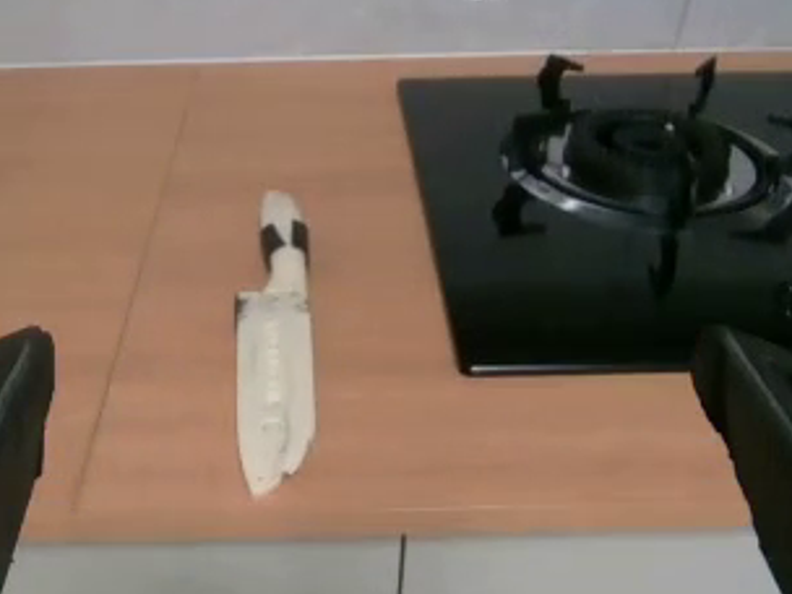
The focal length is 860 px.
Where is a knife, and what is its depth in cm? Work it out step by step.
Position in the image: (272, 313)
Endpoints: (238, 344), (311, 342)
Size in the image = √((311 - 238)² + (344 - 342)²) = 73 px
Real size ≈ 4.1 cm
Distance from the camera = focal length × real size / size in the image = 860 × 4.1 / 73 = 48.3 cm
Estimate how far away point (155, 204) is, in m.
0.613
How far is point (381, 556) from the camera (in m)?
0.475
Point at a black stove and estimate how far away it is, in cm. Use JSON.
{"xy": [660, 204], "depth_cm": 60.6}
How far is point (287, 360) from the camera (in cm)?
45.7
